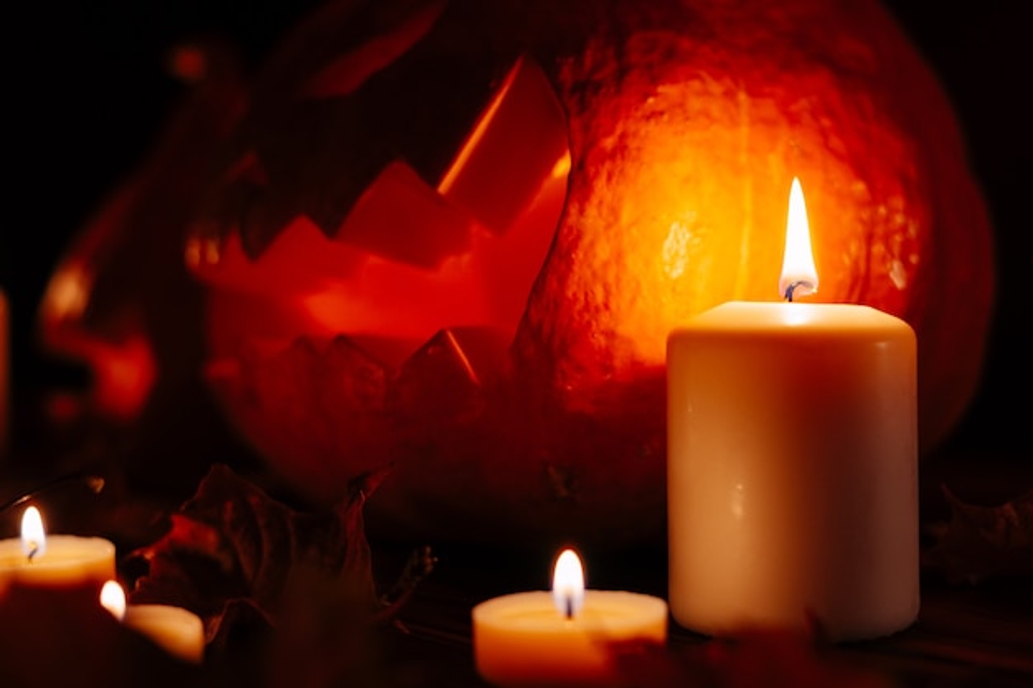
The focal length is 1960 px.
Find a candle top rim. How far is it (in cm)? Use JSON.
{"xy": [797, 319], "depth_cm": 41.6}
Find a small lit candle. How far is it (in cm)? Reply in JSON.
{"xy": [792, 464], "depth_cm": 41.3}
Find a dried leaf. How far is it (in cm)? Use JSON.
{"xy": [254, 551], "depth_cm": 43.2}
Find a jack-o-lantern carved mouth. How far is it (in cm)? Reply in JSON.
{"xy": [398, 231], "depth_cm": 50.0}
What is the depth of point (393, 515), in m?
0.520
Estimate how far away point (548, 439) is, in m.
0.481
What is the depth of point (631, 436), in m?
0.478
